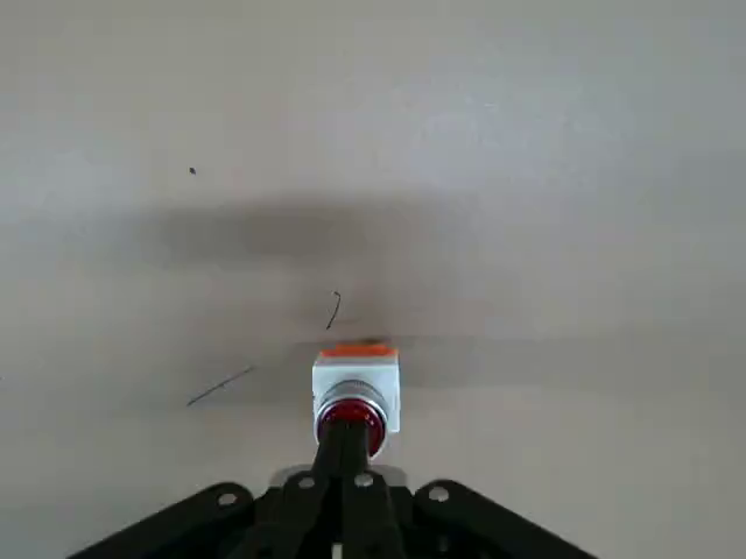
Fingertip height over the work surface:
8 centimeters
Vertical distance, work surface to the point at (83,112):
0 centimeters
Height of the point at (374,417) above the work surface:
7 centimeters
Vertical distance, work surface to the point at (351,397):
6 centimeters
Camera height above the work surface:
23 centimeters
